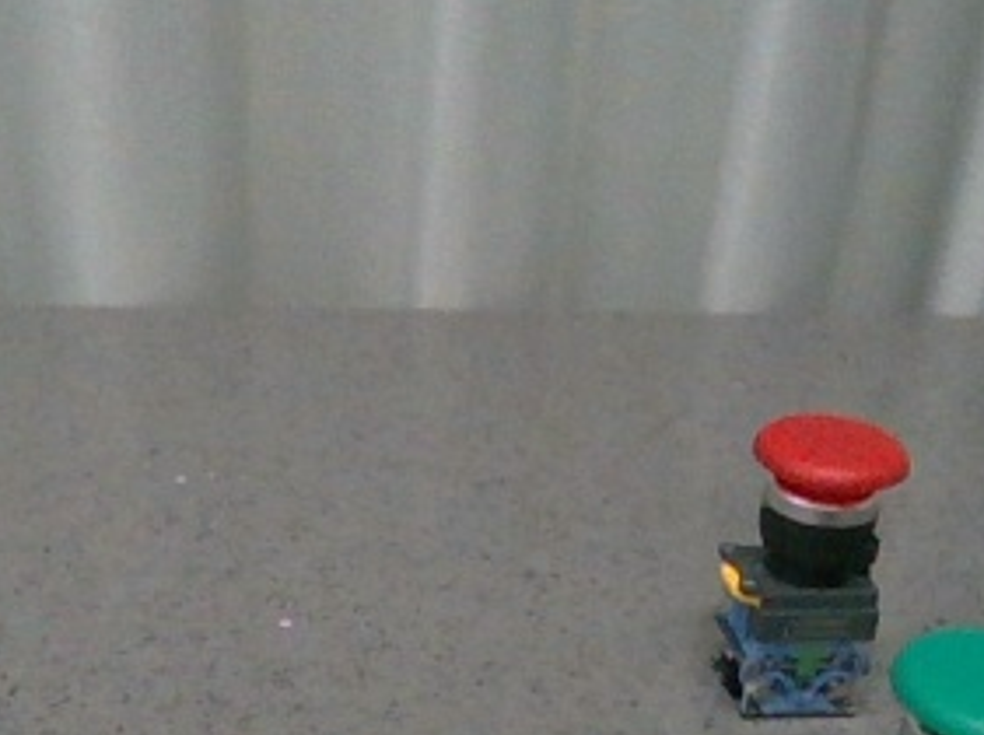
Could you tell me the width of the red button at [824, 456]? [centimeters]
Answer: 4cm
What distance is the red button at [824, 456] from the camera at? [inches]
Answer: 14in
